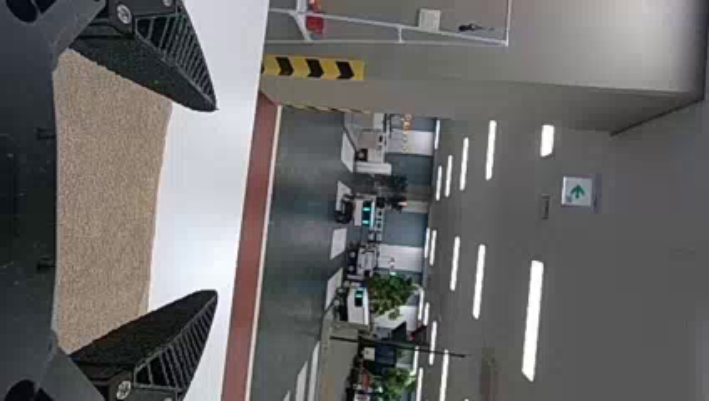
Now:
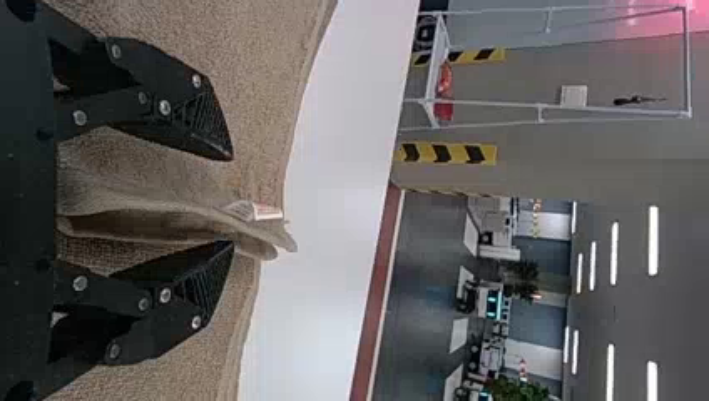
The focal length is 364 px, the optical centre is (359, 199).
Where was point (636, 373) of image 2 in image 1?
[472, 255]
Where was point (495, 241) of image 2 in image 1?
[370, 157]
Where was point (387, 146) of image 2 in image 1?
[255, 52]
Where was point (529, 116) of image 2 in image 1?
[390, 35]
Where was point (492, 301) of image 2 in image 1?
[366, 210]
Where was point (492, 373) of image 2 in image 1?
[367, 272]
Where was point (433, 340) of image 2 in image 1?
[315, 248]
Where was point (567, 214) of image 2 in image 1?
[431, 132]
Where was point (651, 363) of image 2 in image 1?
[481, 245]
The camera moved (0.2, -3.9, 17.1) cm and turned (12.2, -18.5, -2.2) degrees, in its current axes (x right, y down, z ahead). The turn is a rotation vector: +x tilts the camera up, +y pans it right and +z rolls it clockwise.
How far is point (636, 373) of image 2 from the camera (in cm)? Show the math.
Match in image 1: (472, 255)
Lens distortion: small
Corrected for the turn = (472, 255) rotated by (-12.2, 18.5, 2.2) degrees = (631, 366)
Parallax in y = 366 - 373 = -7 px, too small to triangulate
Depth by eye ≈ 531.0 cm
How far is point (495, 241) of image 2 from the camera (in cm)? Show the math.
Match in image 1: (370, 157)
Lens distortion: small
Corrected for the turn = (370, 157) rotated by (-12.2, 18.5, 2.2) degrees = (494, 238)
Parallax in y = 238 - 241 = -3 px, too small to triangulate
Depth by eye ≈ 864.7 cm
